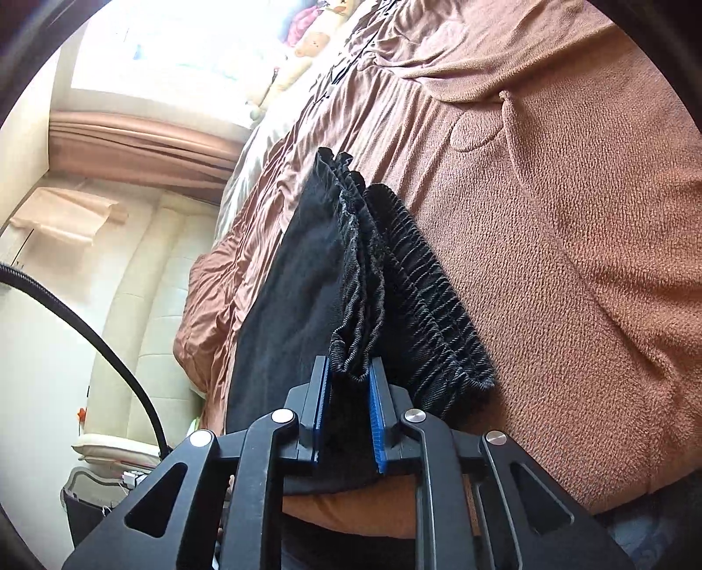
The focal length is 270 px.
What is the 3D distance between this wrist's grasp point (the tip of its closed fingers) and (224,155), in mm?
1616

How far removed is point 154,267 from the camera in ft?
4.134

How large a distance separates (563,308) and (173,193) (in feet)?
6.584

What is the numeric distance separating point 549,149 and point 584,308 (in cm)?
9.5

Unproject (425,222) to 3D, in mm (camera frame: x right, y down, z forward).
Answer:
(58, -55, 197)

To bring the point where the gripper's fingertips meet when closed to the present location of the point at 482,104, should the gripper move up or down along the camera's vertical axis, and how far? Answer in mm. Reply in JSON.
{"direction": "up", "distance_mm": 190}

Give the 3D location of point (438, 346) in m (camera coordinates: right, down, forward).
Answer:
(0.045, 0.024, 0.129)

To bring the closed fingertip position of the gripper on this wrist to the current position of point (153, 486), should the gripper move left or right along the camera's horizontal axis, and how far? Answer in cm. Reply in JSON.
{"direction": "left", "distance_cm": 4.9}

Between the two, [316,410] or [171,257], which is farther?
[171,257]

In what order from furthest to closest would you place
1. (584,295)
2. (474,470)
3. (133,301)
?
(133,301)
(584,295)
(474,470)

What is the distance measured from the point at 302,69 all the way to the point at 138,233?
132.4 centimetres

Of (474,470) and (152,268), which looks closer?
(474,470)

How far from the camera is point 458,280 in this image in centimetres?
15.9

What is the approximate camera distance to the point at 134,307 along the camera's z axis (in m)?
1.081

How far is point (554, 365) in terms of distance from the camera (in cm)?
9.6

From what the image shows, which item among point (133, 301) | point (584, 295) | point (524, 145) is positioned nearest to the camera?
point (584, 295)

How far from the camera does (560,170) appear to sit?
107mm

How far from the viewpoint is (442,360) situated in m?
0.125

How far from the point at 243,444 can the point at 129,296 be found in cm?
149.1

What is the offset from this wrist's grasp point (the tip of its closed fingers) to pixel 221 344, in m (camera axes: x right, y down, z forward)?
(-0.357, 0.098, 0.592)

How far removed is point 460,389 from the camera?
0.367 feet

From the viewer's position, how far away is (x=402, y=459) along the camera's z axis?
0.065 meters

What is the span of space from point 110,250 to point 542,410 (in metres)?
1.820

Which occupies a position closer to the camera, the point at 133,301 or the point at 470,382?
the point at 470,382

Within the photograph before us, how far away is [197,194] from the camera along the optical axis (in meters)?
1.528

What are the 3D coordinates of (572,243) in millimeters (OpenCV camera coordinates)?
(107, -26, 98)
